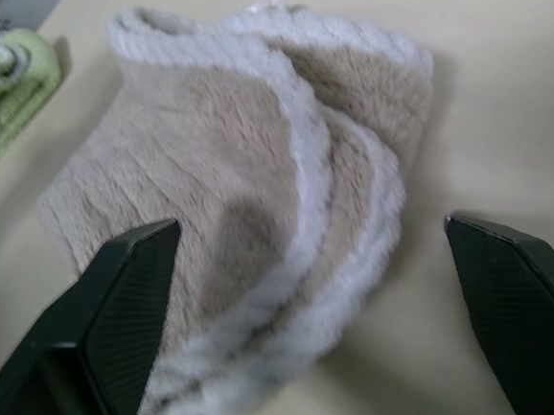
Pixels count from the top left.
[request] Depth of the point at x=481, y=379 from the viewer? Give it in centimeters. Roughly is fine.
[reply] Roughly 8 centimeters.
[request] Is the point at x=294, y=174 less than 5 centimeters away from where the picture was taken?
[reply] No.
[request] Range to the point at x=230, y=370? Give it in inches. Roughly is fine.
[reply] Roughly 4 inches.
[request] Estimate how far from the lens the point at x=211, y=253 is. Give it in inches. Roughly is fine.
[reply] Roughly 4 inches.
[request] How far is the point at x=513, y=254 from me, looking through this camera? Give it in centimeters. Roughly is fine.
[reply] Roughly 7 centimeters.
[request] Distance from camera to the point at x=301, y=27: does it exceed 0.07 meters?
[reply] Yes.
